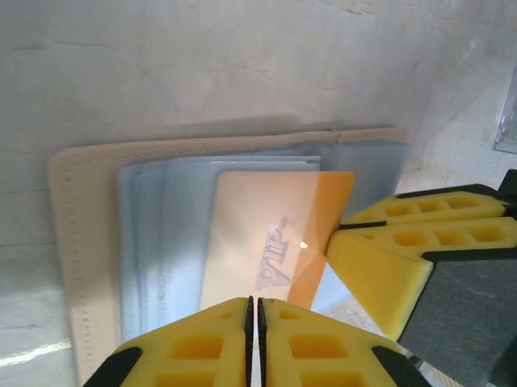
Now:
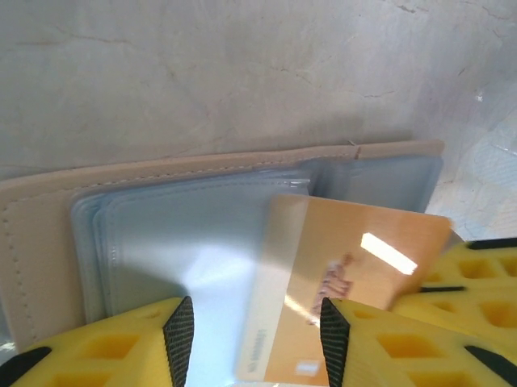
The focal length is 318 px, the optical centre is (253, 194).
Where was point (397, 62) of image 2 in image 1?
[350, 58]
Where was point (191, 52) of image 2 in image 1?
[160, 53]
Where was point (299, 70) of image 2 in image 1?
[257, 67]
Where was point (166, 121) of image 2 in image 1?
[141, 112]
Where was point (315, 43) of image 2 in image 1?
[270, 43]
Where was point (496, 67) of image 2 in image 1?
[448, 62]
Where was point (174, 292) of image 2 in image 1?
moved
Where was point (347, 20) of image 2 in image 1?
[298, 23]
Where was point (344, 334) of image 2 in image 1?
on the gripper
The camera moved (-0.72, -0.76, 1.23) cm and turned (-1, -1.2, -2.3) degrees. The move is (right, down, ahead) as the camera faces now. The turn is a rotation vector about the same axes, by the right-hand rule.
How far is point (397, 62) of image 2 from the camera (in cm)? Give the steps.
Same point in image 1: (350, 58)
Lens distortion: small
Without the rotation = (350, 58) rotated by (1, 1.2, 2.3) degrees = (364, 55)
Parallax in x = 364 - 397 = -33 px
Pixels from centre = 364 - 253 = 111 px
Depth = (focal length · move right - pixels from centre · move ahead) / parallax = (318 · (-0.72) - 111 · 1.23) / (-33) = (-228.96 - 136.53) / (-33) = -365.49 / (-33) = 11.1 cm
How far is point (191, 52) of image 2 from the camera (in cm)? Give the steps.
Same point in image 1: (160, 53)
Lens distortion: small
Without the rotation = (160, 53) rotated by (1, 1.2, 2.3) degrees = (172, 44)
Parallax in x = 172 - 191 = -19 px
Pixels from centre = 172 - 253 = -81 px
Depth = (focal length · move right - pixels from centre · move ahead) / parallax = (318 · (-0.72) - (-81) · 1.23) / (-19) = (-228.96 - (-99.63)) / (-19) = -129.33 / (-19) = 6.8 cm
